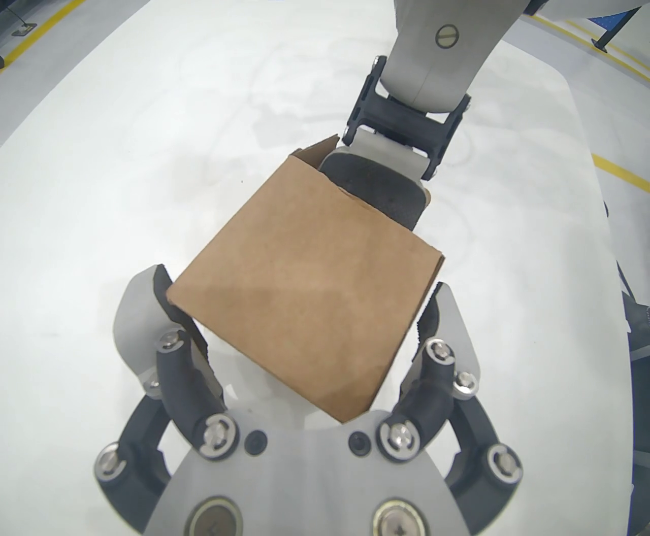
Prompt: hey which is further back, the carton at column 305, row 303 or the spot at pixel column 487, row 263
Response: the spot at pixel column 487, row 263

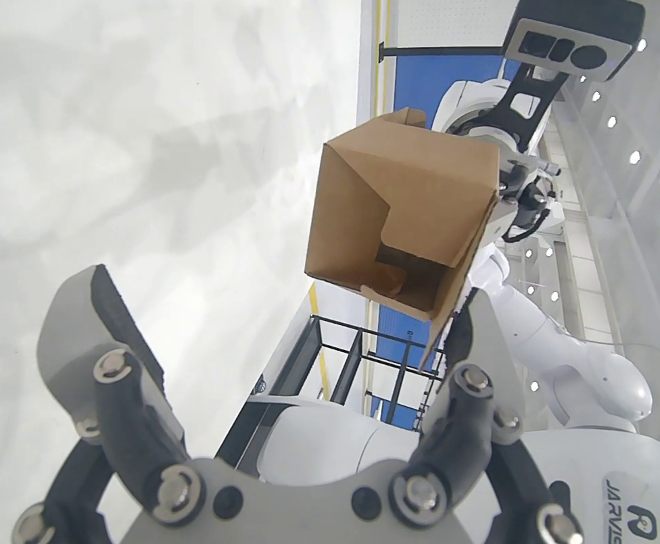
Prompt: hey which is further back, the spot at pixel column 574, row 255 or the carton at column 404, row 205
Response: the spot at pixel column 574, row 255

